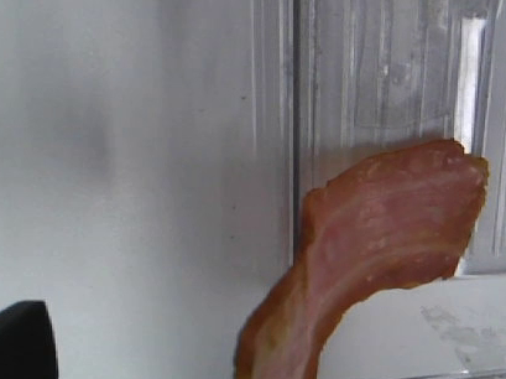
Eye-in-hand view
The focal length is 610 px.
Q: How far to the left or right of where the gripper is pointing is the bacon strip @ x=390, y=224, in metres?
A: 0.030 metres right.
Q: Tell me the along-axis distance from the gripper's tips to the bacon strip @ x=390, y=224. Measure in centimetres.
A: 7.3 centimetres.
